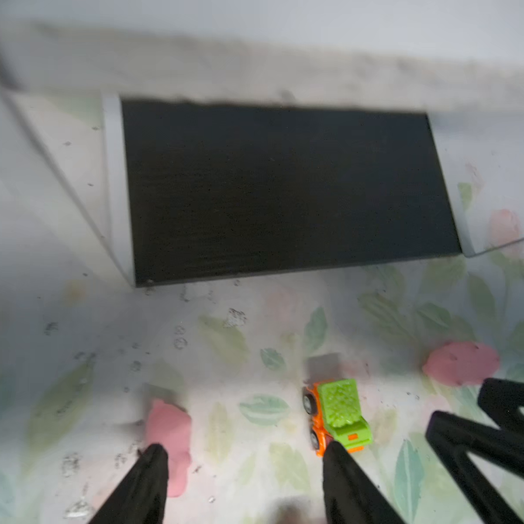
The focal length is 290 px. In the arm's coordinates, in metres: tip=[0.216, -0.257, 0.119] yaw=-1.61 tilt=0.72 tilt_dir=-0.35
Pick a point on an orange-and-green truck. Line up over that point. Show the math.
Orange-and-green truck: at (330, 399)
Spot straight below the gripper: (202, 395)
Gap right in the image ≈ 0.080 m
Gap up in the image ≈ -0.002 m
Image right, in the arm's axes = (cos(yaw), sin(yaw)) = (cos(-1.61), sin(-1.61)) = (-0.039, -0.999)
Image up, in the arm's axes = (-sin(yaw), cos(yaw)) = (0.999, -0.039)
Move = gap right × image right + gap up × image up = 0.080 × (-0.039, -0.999) + (-0.002) × (0.999, -0.039) = (-0.005, -0.080) m
Target = tip + move = (0.216, -0.257) + (-0.005, -0.080) = (0.211, -0.337) m
Distance to move = √((-0.005)² + (-0.080)²) = 0.080 m
Lined up before moving (within 0.02 m)? 0.080 ≥ 0.02, so no
